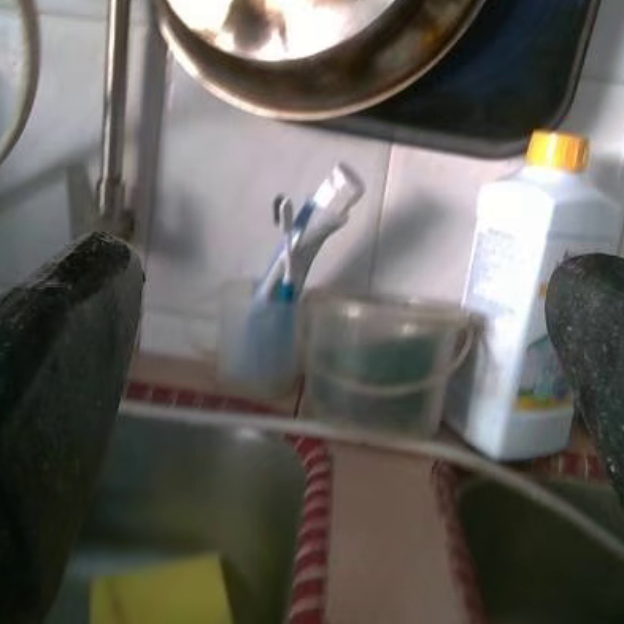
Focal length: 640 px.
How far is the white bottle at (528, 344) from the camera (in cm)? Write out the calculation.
True size ~ 22.2 cm
Edge pixels: (510, 459), (562, 134)
Size in pixels = sqrt((562 - 510)**2 + (459 - 134)**2) = 329 px
Depth = focal length * true size / size in pixels = 640 * 22.2 / 329 = 43.2 cm
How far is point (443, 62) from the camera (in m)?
0.440
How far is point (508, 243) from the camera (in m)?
0.431
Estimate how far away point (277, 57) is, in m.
0.433
